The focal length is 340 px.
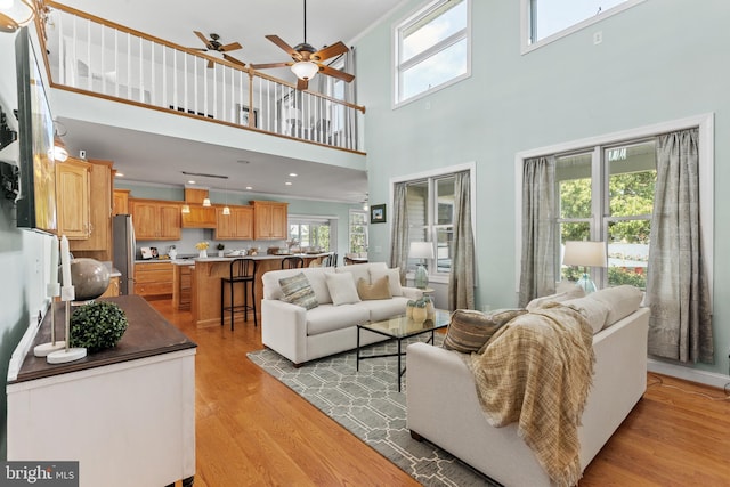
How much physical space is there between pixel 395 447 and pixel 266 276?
2.48 m

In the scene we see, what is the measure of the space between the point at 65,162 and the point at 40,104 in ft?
8.20

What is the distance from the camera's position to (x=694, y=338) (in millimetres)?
3064

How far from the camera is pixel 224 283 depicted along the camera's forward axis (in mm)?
5289

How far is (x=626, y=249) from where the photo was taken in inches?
142

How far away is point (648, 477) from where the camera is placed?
1.87m

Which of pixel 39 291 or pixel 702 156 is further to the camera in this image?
pixel 702 156

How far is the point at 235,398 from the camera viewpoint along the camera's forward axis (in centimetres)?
278

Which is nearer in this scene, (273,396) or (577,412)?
(577,412)

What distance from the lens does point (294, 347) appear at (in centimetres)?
337

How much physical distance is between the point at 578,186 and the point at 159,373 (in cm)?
436

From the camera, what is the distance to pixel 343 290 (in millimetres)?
4113

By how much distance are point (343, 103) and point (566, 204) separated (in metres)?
4.16

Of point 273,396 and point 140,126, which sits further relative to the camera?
point 140,126

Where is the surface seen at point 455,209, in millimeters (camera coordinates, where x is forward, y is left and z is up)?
(5051, -1358, 512)

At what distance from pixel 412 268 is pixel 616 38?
154 inches

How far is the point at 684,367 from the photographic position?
3.17 metres

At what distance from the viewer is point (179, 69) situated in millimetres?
7531

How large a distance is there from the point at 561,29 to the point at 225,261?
5.50 meters

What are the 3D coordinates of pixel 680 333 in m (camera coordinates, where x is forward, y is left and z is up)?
(3.12, -2.92, -0.83)

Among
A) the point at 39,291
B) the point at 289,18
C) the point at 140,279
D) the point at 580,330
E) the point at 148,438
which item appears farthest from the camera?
the point at 140,279

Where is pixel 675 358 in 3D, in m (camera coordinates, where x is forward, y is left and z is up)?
(3.16, -2.91, -1.08)

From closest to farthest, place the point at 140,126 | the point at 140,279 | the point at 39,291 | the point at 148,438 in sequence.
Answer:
1. the point at 148,438
2. the point at 39,291
3. the point at 140,126
4. the point at 140,279
